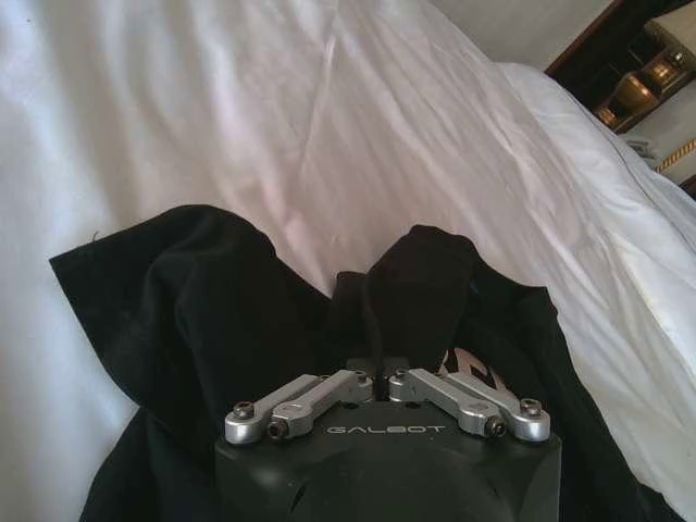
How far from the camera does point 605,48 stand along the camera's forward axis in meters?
2.942

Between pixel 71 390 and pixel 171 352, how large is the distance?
0.037 m

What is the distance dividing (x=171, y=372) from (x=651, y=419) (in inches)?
19.91

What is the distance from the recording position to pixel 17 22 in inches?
9.68

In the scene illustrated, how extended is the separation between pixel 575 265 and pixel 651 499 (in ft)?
1.042

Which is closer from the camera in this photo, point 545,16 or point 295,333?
point 295,333

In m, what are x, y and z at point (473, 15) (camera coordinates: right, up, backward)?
(0.873, 1.775, -3.007)

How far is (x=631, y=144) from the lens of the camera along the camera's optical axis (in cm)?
195.4

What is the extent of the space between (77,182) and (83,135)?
0.117 ft

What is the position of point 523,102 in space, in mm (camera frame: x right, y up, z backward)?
(500, 472, -1227)

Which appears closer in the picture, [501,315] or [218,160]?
[218,160]

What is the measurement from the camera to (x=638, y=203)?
88.1 centimetres

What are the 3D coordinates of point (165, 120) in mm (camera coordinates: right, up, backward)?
(-122, 97, -282)

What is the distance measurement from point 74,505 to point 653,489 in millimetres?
432

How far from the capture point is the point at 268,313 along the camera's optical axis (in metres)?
0.198

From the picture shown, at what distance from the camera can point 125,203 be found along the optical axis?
8.77 inches

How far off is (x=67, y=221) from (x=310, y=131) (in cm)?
21.9

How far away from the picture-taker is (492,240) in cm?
48.2

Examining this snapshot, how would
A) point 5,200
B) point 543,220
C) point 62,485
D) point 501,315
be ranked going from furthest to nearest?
point 543,220 → point 501,315 → point 5,200 → point 62,485

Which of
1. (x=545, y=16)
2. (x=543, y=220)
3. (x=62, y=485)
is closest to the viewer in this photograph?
(x=62, y=485)

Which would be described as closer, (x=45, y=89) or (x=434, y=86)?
(x=45, y=89)

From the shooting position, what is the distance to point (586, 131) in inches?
42.80

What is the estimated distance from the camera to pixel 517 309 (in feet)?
1.331
